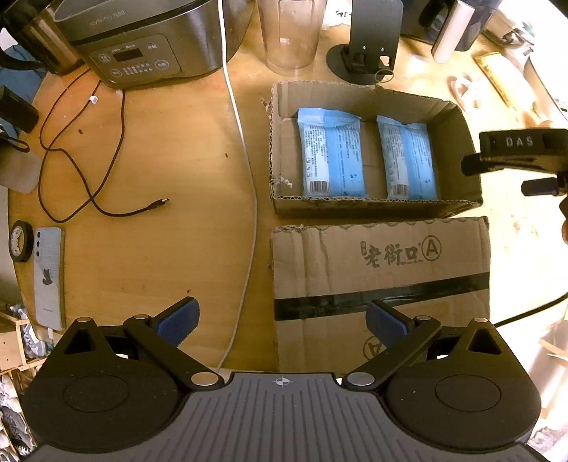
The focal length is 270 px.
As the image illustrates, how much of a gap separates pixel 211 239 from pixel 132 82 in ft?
0.79

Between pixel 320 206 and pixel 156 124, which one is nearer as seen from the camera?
pixel 320 206

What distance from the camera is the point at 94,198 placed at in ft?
0.98

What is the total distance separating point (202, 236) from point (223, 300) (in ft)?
0.25

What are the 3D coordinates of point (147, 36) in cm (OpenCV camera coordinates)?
(-14.1, -21.2, 18.8)

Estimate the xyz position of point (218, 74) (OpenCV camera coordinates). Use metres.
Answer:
(-0.092, -0.237, 0.319)

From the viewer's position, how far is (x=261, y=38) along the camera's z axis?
12.91 inches

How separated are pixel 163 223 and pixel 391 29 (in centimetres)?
37.2

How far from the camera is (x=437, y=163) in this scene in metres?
0.30

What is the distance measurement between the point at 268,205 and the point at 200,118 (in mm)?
153

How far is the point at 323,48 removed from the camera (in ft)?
1.07

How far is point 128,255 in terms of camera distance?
29.3 cm

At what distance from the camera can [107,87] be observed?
1.044ft

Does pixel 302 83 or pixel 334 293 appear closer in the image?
pixel 334 293

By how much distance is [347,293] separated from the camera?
0.21 m

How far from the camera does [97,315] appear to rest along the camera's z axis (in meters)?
0.28

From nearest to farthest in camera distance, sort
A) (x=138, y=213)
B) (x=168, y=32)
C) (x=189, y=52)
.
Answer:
(x=168, y=32)
(x=189, y=52)
(x=138, y=213)

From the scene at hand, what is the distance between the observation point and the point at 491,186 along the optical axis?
30.8 centimetres

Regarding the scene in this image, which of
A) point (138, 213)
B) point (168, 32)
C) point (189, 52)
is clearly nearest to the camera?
point (168, 32)

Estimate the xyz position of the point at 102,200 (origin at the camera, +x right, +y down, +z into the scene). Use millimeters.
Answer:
(-248, -53, 300)

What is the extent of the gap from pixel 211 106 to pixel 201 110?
0.01 meters

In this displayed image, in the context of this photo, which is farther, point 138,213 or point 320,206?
point 138,213

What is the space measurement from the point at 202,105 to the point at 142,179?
0.416 feet
